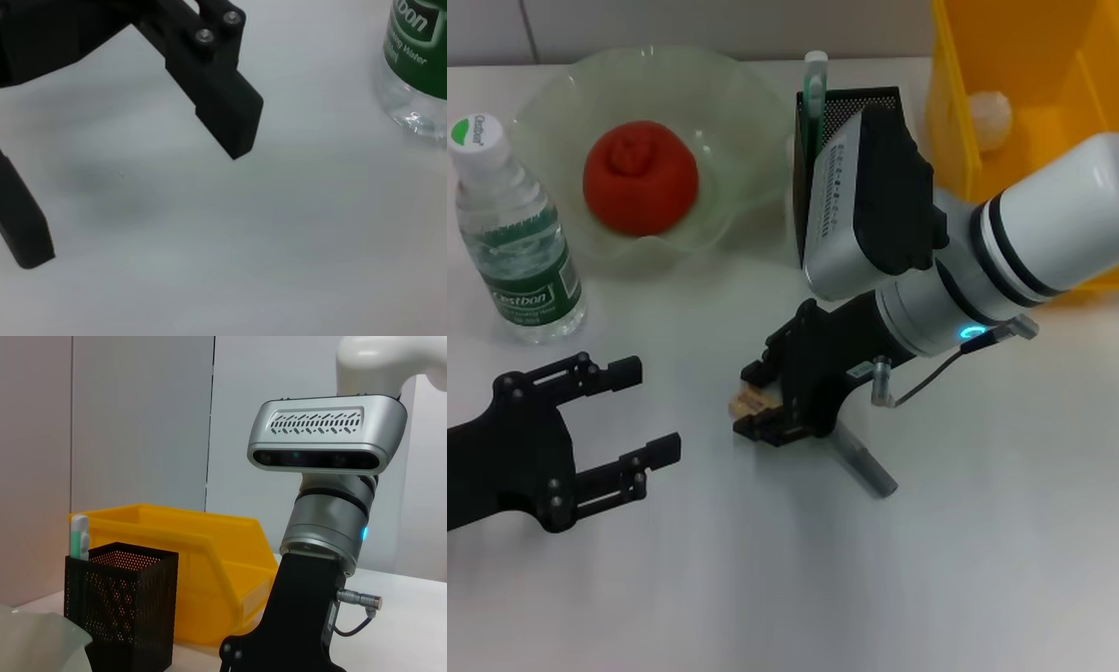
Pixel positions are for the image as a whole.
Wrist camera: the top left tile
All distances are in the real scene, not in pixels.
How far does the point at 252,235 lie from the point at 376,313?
54 mm

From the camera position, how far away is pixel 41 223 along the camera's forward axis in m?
0.13

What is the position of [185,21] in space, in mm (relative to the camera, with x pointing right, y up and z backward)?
(-10, 39, -168)

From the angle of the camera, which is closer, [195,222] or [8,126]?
[195,222]

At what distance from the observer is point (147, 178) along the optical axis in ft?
0.88

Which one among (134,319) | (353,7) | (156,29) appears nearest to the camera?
(156,29)

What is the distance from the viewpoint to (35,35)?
6.12 inches

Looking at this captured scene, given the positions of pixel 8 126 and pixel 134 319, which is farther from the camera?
pixel 8 126

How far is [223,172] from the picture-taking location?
27.0cm

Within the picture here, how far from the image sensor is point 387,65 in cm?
26.6

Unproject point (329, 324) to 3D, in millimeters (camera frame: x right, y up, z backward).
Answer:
(37, -55, -224)

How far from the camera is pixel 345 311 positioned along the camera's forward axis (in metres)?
0.23

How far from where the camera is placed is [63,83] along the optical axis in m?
0.31

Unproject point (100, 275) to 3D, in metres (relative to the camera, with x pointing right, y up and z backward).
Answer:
(-0.047, -0.041, -0.239)

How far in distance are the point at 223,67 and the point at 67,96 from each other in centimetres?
15.7

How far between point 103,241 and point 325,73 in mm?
137

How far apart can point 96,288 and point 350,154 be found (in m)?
0.12

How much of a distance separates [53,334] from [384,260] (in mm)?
125

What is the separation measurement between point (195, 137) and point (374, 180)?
81 mm

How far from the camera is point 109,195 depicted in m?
0.26

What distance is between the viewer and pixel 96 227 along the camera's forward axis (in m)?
0.25

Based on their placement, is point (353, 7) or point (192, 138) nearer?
point (192, 138)

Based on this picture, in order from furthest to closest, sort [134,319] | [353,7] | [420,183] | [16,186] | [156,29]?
1. [353,7]
2. [420,183]
3. [134,319]
4. [156,29]
5. [16,186]
